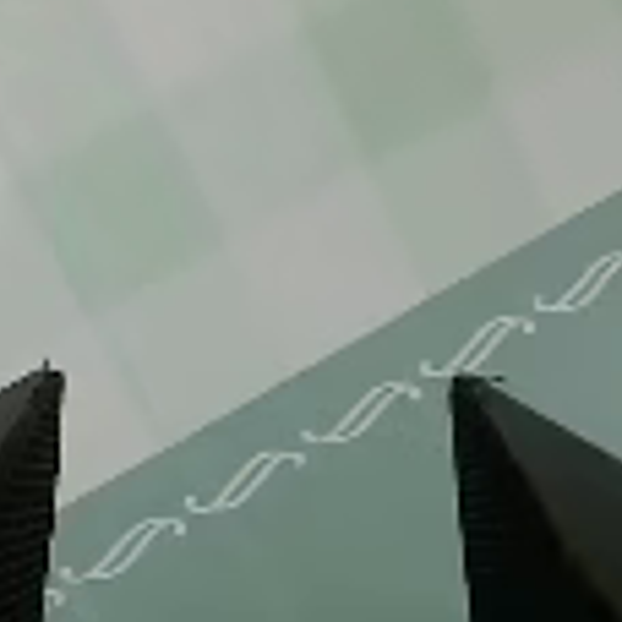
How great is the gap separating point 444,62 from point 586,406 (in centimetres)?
10.3

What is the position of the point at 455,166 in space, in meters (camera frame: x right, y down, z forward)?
(0.037, -0.037, 0.339)

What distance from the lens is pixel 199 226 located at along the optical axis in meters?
0.325

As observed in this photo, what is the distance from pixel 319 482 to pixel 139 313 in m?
0.067

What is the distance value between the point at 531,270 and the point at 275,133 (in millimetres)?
80

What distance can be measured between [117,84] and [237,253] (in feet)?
0.170

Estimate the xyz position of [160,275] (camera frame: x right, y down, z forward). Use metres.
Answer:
(-0.037, -0.009, 0.326)

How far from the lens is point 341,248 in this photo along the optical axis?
33.6cm

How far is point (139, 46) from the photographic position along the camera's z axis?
0.311 metres

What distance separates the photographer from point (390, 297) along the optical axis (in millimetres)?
342

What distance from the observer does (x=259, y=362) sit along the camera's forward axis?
1.106 feet

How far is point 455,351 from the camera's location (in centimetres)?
35.0

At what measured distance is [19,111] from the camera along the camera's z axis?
30.8 centimetres

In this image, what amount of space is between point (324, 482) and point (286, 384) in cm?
2.9

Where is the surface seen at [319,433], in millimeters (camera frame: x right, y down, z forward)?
(2, 32, 345)

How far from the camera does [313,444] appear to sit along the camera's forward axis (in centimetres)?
34.6

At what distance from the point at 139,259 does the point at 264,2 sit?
2.77 inches

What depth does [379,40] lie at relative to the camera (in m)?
0.326
